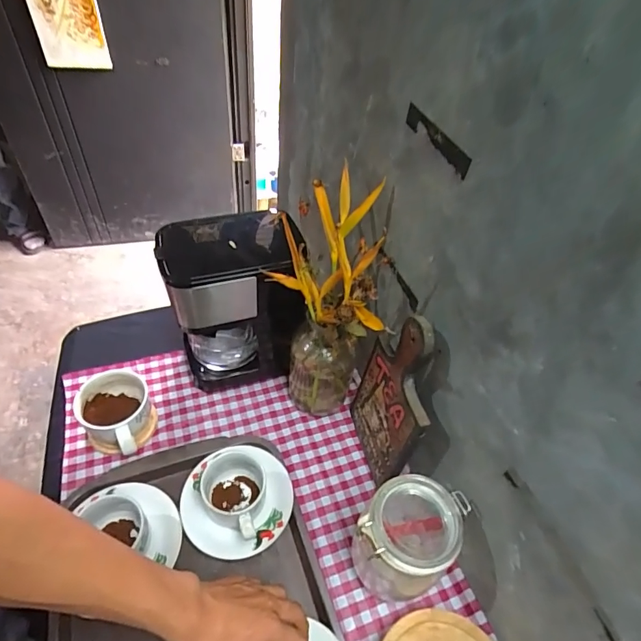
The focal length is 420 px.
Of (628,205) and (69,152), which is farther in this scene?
(69,152)

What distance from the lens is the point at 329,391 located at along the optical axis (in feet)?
2.276

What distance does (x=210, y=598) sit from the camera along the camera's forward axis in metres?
0.381

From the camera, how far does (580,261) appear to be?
1.001 ft

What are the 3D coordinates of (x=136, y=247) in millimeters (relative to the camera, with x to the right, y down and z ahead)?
(-776, -308, 1776)

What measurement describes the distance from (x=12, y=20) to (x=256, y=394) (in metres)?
1.132

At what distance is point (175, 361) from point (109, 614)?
446 mm

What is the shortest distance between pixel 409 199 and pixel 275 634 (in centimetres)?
46.5

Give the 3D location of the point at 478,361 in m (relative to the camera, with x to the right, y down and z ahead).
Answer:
(0.160, 0.041, 0.427)

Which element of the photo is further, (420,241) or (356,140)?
(356,140)

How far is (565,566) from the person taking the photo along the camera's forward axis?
1.210 feet

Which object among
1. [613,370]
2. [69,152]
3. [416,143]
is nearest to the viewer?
[613,370]

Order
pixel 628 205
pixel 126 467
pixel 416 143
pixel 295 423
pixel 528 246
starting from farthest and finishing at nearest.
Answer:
pixel 295 423
pixel 126 467
pixel 416 143
pixel 528 246
pixel 628 205

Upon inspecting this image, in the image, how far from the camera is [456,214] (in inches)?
16.48

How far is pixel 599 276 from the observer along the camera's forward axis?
0.956ft

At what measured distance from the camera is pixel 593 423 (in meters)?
0.314

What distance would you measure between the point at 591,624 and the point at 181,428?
1.769ft

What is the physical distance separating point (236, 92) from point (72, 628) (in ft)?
4.549

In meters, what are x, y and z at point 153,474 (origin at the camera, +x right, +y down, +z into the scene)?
(-0.233, 0.215, 0.588)

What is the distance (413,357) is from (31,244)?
5.825ft

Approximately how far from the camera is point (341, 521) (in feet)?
1.908

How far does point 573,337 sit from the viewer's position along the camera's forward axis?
0.317m

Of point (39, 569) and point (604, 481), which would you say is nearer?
point (39, 569)
